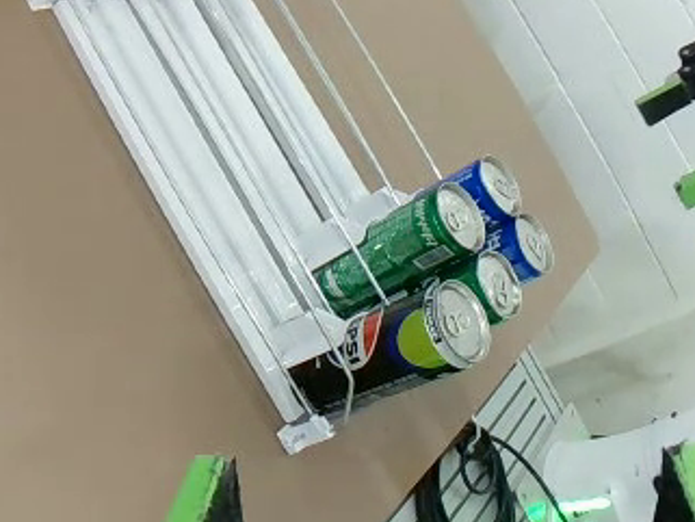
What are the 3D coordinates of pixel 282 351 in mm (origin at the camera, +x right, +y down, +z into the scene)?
(-44, 62, 533)

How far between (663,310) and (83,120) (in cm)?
186.3

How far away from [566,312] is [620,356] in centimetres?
20.2

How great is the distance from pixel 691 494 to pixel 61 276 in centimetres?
40.4

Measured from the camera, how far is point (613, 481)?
0.917 m

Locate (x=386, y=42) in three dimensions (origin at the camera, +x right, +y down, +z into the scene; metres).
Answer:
(0.044, -0.242, 0.848)

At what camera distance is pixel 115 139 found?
0.517 m

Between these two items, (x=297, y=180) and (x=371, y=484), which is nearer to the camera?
(x=371, y=484)

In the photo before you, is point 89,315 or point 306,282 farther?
point 306,282

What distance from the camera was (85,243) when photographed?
1.541 ft

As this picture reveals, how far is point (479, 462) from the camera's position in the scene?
901 mm

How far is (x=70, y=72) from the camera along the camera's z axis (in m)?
0.508

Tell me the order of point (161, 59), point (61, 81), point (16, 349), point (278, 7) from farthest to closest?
point (278, 7)
point (161, 59)
point (61, 81)
point (16, 349)

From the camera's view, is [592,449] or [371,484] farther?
[592,449]

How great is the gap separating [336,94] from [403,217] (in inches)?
9.25

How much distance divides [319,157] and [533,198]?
40.2 cm

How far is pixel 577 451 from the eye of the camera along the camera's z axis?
0.984 metres

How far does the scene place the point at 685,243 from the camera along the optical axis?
1.938m

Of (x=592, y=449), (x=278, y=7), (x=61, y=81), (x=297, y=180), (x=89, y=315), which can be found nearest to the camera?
(x=89, y=315)

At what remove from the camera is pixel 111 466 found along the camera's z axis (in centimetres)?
42.6

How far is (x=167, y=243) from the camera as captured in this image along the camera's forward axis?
51.7 cm

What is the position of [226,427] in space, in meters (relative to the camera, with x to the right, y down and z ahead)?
(-0.078, 0.108, 0.497)

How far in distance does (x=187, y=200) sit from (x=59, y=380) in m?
0.166
